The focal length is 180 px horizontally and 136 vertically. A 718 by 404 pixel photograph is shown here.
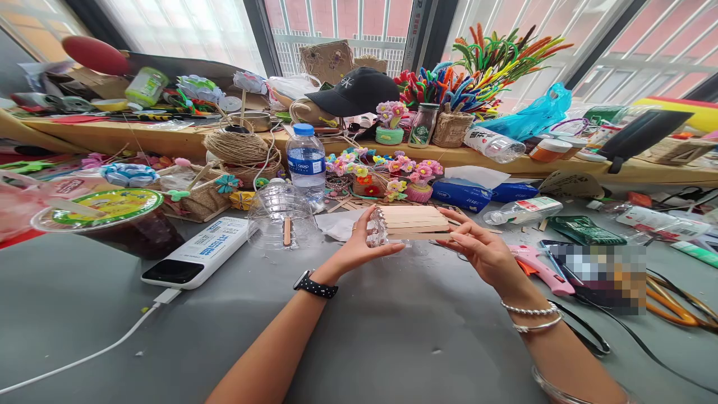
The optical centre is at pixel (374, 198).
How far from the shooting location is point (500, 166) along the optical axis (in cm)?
48.5

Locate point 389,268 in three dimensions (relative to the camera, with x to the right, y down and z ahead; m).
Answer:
(0.025, 0.158, 0.303)

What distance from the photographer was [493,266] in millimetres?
202

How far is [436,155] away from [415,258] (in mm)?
323

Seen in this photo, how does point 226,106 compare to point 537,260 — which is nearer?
point 537,260

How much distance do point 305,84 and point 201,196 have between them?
595 mm

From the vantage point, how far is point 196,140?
480mm

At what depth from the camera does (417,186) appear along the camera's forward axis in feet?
1.470

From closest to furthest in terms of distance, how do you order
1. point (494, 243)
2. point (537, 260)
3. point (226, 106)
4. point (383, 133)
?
point (494, 243)
point (537, 260)
point (383, 133)
point (226, 106)

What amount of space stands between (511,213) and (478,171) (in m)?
0.147

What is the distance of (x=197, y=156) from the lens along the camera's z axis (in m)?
0.524

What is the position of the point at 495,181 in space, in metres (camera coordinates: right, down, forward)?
(0.283, -0.054, 0.415)

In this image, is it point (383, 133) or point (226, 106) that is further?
point (226, 106)

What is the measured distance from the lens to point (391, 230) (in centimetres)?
23.4

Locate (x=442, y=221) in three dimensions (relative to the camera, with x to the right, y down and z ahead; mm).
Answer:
(97, 42, 254)

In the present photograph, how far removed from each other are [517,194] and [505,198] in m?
0.031

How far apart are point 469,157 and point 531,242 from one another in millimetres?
293

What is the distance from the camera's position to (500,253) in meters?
0.202

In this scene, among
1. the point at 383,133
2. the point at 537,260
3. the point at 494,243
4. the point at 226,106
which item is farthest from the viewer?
the point at 226,106

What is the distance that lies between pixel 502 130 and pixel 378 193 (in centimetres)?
41.0

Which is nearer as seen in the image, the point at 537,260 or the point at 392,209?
the point at 392,209

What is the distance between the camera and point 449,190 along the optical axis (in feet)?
1.488

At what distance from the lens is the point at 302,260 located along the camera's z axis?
1.002 ft
